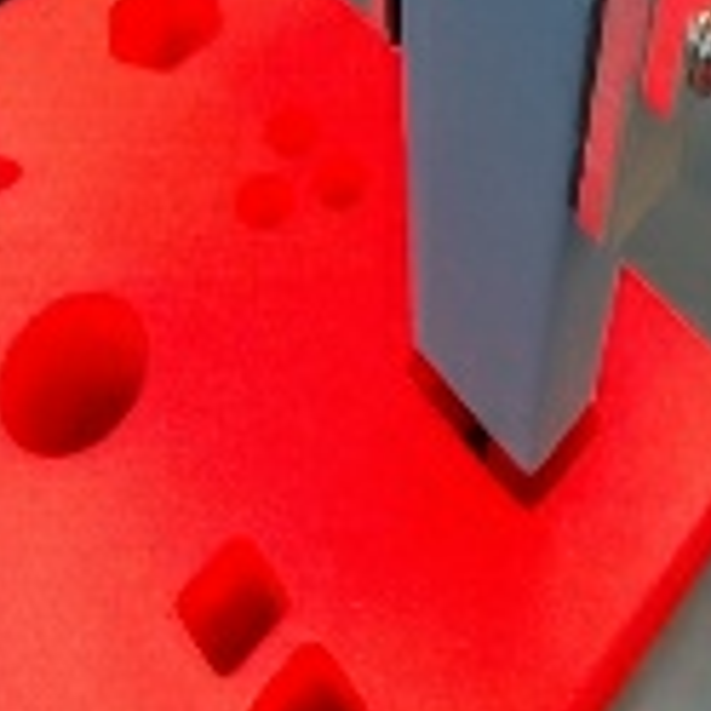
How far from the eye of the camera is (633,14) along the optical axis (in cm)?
10.6

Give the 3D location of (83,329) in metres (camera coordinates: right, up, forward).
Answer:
(-0.068, 0.005, 0.238)

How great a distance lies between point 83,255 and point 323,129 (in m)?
0.07

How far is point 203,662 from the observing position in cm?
18.8

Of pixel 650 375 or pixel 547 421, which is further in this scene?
pixel 650 375

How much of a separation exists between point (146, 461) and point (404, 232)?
75mm

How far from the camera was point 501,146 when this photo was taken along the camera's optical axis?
0.14 metres

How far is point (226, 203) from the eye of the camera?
23.9 centimetres

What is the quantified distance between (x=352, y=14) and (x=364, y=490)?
12.0 centimetres

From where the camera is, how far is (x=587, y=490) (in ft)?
0.64

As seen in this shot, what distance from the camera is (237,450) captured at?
8.18 inches

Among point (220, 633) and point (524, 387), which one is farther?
point (220, 633)

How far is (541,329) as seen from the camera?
0.504 feet

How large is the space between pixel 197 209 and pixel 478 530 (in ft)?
0.33

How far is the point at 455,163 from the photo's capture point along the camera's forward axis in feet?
0.49

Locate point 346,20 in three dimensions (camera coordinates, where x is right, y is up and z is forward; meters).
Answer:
(-0.002, 0.076, 0.267)

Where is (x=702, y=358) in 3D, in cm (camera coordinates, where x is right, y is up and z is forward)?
(8.2, -0.1, 20.5)

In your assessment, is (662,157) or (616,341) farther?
(616,341)

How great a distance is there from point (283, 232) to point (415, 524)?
7.1 cm

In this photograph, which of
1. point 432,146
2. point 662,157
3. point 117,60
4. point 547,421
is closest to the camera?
point 662,157

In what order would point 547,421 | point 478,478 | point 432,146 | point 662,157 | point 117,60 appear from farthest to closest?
point 117,60, point 478,478, point 547,421, point 432,146, point 662,157

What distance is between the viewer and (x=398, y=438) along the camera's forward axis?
0.672ft

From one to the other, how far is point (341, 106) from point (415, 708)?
0.418 ft
